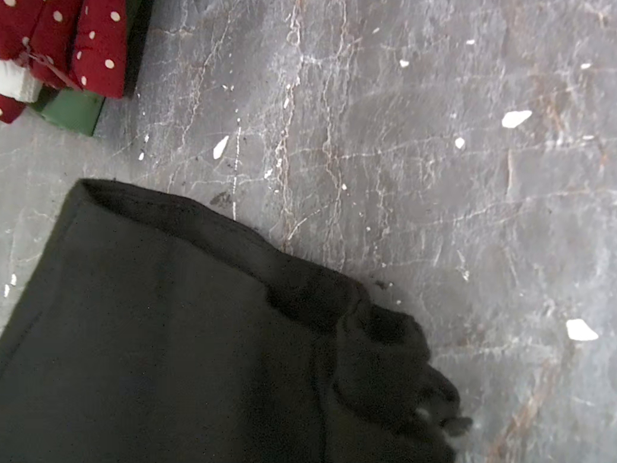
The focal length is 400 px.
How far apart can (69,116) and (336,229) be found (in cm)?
15.4

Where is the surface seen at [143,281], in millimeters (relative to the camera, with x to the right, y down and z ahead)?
(-51, 16, 139)

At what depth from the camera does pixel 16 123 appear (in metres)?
0.27

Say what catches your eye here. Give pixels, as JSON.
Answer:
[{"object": "black skirt", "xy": [136, 414]}]

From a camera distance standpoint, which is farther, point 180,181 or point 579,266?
point 180,181

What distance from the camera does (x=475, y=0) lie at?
4.27 inches

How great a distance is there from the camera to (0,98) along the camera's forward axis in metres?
0.19

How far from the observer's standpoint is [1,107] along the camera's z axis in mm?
196

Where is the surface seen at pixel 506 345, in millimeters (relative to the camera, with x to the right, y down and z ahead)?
(47, 25, 86)

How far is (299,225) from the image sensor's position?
0.13 m

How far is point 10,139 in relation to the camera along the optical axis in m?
0.27

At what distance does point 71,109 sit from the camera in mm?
210

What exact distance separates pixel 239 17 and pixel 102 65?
0.06m

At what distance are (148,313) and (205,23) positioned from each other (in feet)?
0.37

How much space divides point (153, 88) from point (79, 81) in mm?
28

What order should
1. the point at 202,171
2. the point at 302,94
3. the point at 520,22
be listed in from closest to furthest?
the point at 520,22 < the point at 302,94 < the point at 202,171

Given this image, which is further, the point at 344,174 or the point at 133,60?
the point at 133,60

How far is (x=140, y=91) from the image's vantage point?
19.8 cm
